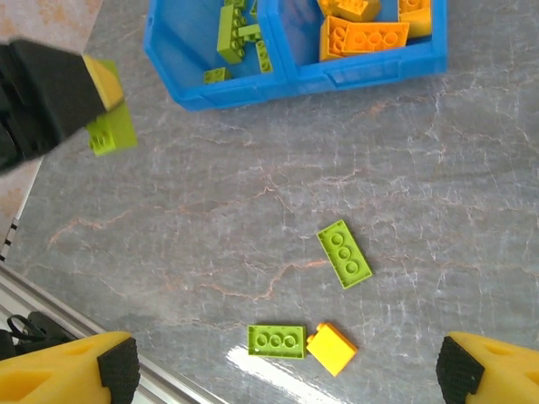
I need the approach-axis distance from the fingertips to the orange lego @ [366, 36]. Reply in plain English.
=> The forward distance from the fingertips along the gripper's axis to the orange lego @ [366, 36] is 34.0 cm.
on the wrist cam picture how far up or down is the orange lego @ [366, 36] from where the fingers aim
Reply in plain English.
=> The vertical component of the orange lego @ [366, 36]'s offset from the gripper axis, in the wrist image, is 7.9 cm up.
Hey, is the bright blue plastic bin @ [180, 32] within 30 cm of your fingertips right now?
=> No.
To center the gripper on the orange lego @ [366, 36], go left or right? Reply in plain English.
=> To reach the orange lego @ [366, 36], the hand has to go right.
